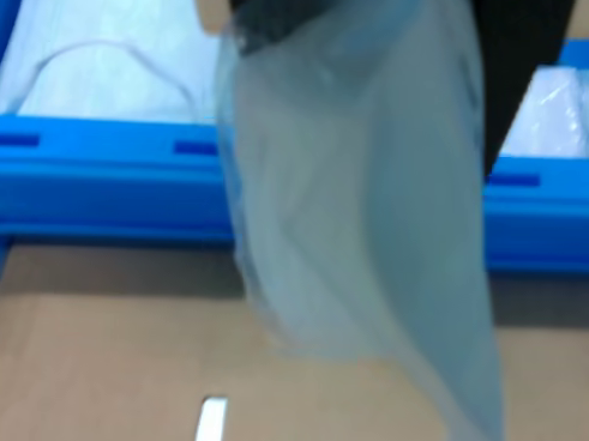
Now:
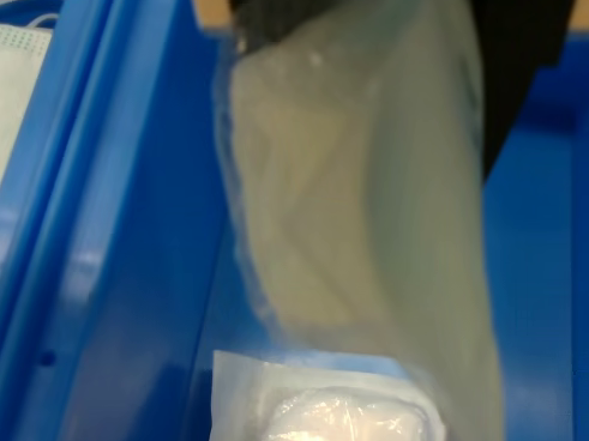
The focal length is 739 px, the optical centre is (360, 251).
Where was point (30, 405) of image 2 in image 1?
out of view
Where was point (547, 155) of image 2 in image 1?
out of view
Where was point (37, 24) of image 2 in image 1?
out of view
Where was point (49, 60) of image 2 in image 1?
out of view
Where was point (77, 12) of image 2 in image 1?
out of view
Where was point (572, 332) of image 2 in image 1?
out of view
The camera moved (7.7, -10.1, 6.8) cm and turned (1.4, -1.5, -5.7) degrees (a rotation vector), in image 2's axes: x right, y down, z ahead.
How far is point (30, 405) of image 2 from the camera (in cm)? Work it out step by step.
In image 1: out of view, so can't triangulate
Depth ≈ 12.4 cm
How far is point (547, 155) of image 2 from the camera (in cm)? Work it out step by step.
In image 1: out of view, so can't triangulate
Depth ≈ 29.1 cm
